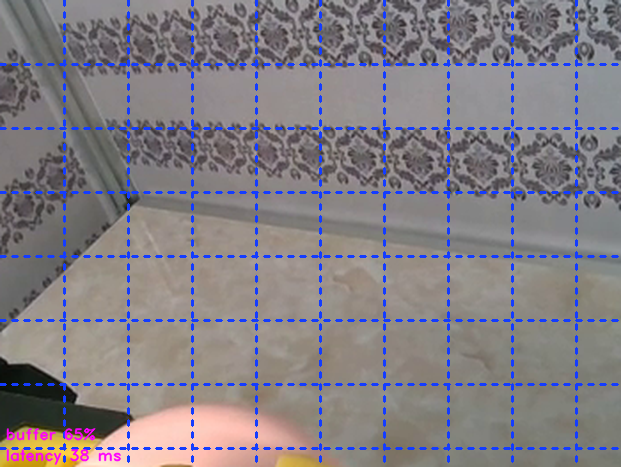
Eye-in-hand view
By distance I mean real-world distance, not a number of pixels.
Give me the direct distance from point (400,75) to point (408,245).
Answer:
about 16.6 cm
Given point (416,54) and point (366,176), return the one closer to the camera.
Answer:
point (416,54)
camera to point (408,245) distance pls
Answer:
about 68.9 cm
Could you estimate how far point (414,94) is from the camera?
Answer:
about 62.4 cm
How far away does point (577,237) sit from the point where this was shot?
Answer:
about 63.1 cm
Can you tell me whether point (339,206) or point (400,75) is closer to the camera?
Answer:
point (400,75)
